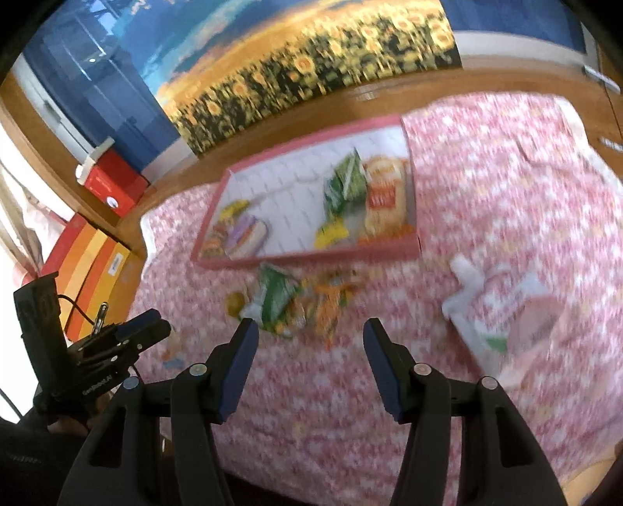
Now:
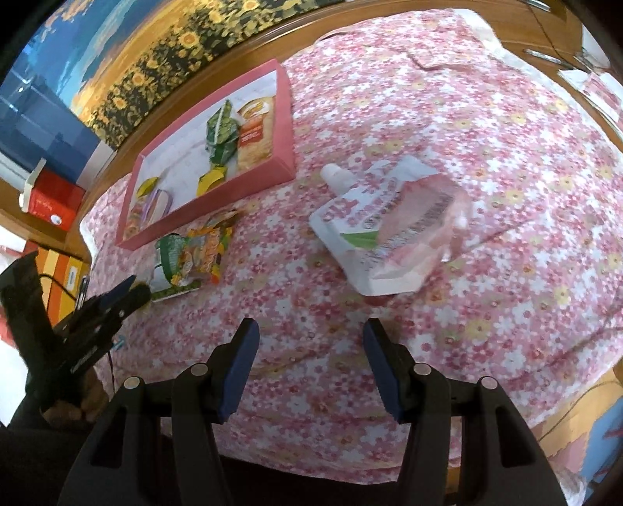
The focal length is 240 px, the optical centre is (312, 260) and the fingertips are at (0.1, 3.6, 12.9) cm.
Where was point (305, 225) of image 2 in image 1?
[433, 310]
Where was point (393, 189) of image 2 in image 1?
[518, 301]
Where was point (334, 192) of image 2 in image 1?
[463, 285]
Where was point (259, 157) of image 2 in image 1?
[390, 226]
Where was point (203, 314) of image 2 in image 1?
[308, 369]
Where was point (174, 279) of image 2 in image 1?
[278, 327]
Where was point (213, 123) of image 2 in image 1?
[342, 173]
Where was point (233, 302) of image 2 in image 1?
[346, 367]
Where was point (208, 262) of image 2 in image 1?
[325, 325]
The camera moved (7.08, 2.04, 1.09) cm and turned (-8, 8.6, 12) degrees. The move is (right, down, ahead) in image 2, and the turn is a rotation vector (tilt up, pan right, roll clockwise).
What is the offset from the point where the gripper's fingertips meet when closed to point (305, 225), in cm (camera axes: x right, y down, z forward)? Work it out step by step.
Match in image 1: (433, 310)
Lens distortion: too large to triangulate
Depth by eye ~ 16.1 cm
Right of the camera = (x - centre x) * depth / focal length = (305 - 312) * 16.1 / 240 = -0.5 cm
Down from the camera = (y - centre y) * depth / focal length = (225 - 260) * 16.1 / 240 = -2.3 cm
From the fingertips = (right, down, depth) - fingertips = (-0.5, -2.3, 16.1) - (0.1, 3.6, 12.9) = (-0.6, -5.9, 3.2) cm
If I closed now, would that point be between the fingertips? no
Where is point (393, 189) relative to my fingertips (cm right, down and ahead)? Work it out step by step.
Match in image 1: (518, 301)
Lens distortion: too large to triangulate
Depth by eye ~ 11.4 cm
Right of the camera ~ 4.2 cm
Down from the camera ~ -3.6 cm
From the fingertips = (right, down, depth) - fingertips = (4.2, -3.6, 11.4) - (0.1, 3.6, 12.9) = (4.1, -7.2, -1.5) cm
If I closed now, would that point be between the fingertips? no
